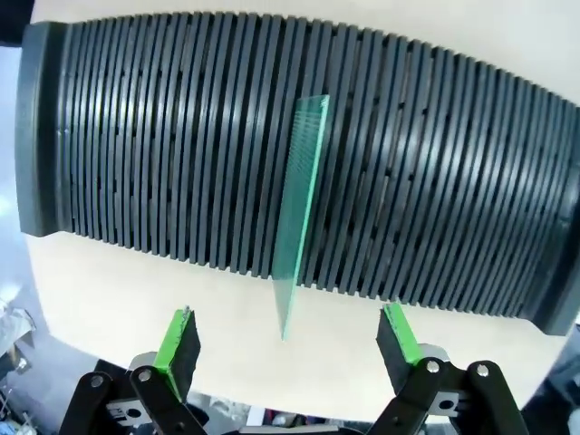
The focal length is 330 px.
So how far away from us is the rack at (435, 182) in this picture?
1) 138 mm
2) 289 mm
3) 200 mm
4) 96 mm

3

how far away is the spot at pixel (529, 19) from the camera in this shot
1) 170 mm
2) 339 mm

1

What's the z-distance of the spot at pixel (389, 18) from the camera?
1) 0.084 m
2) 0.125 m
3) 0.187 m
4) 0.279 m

3

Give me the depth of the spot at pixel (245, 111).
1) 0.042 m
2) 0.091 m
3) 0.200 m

3

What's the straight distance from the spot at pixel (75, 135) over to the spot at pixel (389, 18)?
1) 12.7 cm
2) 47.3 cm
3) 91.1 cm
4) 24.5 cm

4

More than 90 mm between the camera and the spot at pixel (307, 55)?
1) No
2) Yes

2

